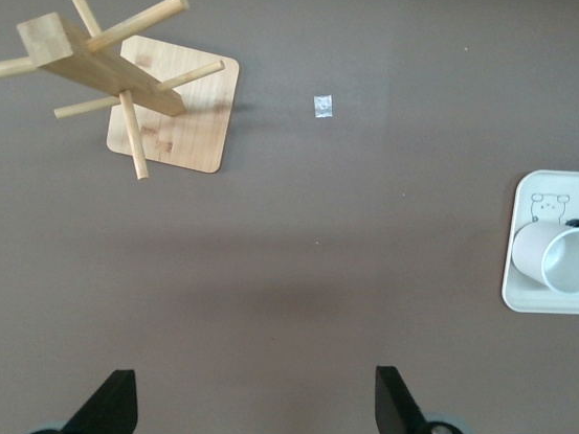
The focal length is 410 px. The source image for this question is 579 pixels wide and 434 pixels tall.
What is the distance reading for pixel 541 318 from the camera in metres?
0.641

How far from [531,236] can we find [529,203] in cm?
5.5

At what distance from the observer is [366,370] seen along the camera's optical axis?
0.639 meters

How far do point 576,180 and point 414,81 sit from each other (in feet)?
0.953

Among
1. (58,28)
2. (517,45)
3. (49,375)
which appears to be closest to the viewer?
(58,28)

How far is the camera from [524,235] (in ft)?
1.988

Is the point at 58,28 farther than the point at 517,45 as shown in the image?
No

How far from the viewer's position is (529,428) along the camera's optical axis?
667 millimetres

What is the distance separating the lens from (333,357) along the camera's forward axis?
633 millimetres

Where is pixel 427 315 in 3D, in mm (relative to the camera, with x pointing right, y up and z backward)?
(215, -153, -631)

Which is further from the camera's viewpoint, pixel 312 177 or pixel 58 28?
pixel 312 177

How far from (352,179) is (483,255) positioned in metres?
0.236

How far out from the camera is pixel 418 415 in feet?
0.379

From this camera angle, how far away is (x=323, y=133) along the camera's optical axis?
583mm

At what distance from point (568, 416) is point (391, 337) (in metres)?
0.336

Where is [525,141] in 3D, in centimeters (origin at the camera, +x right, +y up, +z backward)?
(34.6, 11.1, -59.9)

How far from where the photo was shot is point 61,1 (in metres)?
0.540

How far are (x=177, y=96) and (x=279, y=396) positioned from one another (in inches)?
18.77

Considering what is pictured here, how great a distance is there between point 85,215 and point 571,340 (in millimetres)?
779

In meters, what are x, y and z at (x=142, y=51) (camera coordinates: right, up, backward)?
(-0.200, 0.226, -0.551)

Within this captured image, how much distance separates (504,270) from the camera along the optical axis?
62.6cm

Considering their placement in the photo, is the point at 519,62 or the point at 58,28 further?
the point at 519,62

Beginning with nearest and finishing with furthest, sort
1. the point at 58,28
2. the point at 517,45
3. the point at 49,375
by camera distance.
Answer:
the point at 58,28, the point at 517,45, the point at 49,375
